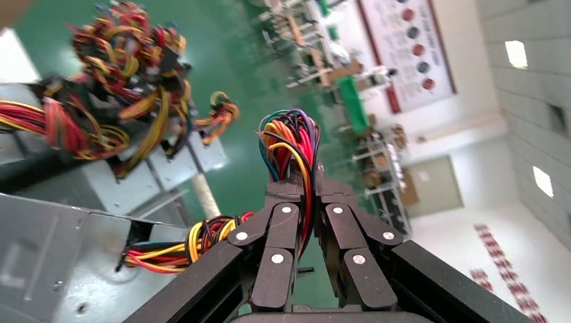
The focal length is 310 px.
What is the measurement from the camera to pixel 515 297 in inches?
206.00

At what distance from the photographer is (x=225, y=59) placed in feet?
9.532

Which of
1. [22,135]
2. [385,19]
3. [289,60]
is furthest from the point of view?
[385,19]

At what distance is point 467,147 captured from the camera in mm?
6663

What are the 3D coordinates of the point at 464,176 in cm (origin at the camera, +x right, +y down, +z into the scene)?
(398.1, 34.1, 683.3)

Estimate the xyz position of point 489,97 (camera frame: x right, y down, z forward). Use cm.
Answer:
(424.3, -133.5, 641.3)

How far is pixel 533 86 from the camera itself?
16.527 ft

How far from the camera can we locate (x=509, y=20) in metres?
5.132

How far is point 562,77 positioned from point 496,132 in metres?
2.314

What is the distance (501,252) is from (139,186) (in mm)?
7394

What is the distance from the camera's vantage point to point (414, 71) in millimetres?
6516

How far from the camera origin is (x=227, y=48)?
2.998 metres

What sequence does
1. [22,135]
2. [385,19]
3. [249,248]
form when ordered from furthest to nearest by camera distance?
[385,19]
[22,135]
[249,248]

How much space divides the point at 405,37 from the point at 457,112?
1.942 meters

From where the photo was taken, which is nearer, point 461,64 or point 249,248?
point 249,248

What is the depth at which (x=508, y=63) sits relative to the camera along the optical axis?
18.278 feet

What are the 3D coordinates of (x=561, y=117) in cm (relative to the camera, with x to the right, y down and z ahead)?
(412.8, -65.1, 459.3)

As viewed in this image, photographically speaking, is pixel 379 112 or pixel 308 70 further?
pixel 379 112

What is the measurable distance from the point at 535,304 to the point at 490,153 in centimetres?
300.1

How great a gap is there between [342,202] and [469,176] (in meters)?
7.832

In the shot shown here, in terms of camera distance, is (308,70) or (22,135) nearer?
(22,135)

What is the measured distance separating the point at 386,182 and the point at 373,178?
0.933ft

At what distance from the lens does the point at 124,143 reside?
1.071 feet
